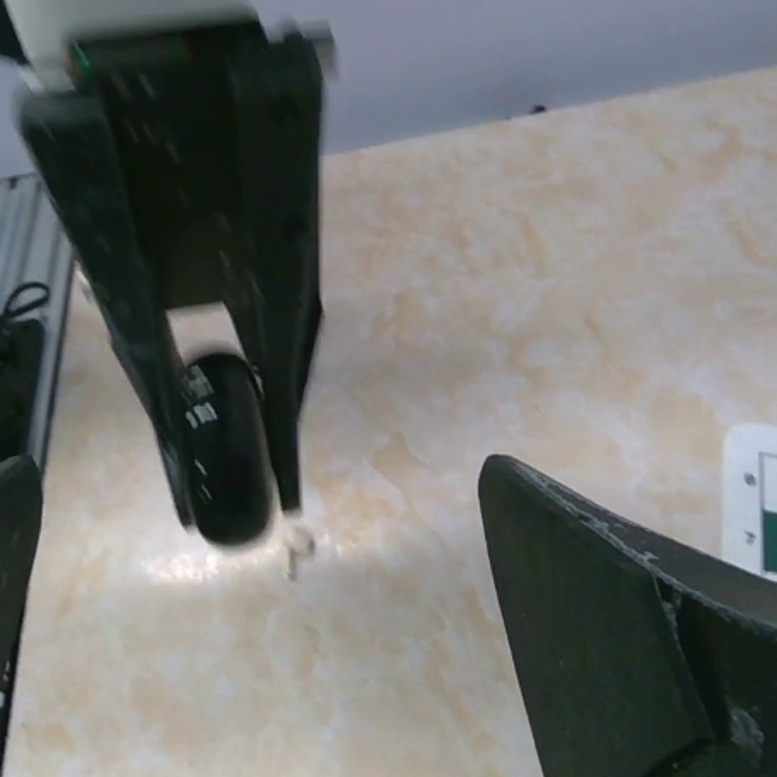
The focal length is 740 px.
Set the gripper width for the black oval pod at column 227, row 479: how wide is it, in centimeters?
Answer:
1.8
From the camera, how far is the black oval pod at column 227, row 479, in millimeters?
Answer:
182
